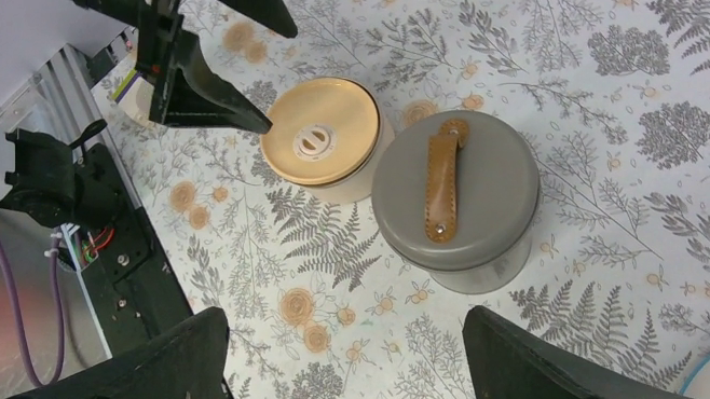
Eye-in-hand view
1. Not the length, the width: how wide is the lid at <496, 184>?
Measured across, the lid at <496, 184> comes to 10.4 cm.
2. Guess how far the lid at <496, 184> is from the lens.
The lid at <496, 184> appears at a camera distance of 28.5 cm.
